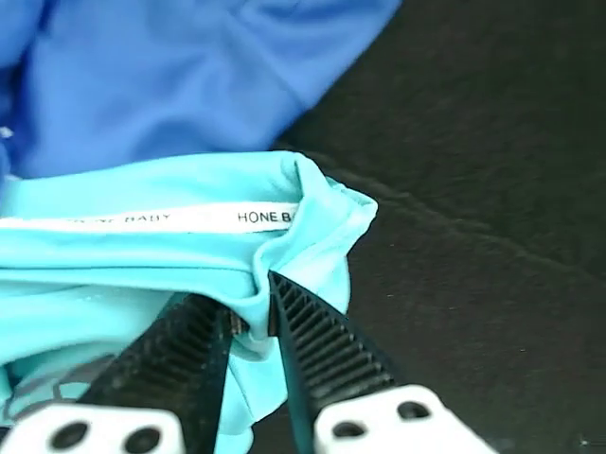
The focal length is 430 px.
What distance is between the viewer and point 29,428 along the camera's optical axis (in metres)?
0.069

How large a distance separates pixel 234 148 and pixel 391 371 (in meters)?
0.099

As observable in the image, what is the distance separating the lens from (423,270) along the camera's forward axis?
20.4 cm

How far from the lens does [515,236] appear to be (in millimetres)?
200

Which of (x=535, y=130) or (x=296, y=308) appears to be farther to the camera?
(x=535, y=130)

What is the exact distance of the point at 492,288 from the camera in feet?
0.684

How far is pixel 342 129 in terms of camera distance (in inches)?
7.33

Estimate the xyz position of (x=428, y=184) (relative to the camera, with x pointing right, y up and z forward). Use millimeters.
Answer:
(61, 16, 192)

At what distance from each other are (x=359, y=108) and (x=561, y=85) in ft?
0.272

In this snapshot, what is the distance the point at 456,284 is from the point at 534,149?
0.228 ft

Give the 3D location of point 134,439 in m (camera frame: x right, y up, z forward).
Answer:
(-0.025, -0.035, 0.069)

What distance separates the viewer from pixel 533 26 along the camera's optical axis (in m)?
0.172

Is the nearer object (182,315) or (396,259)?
(182,315)

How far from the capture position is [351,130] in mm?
186

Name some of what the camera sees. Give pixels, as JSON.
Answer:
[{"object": "cyan shirt", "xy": [124, 274]}]

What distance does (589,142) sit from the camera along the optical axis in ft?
0.606

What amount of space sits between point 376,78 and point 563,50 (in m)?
0.076
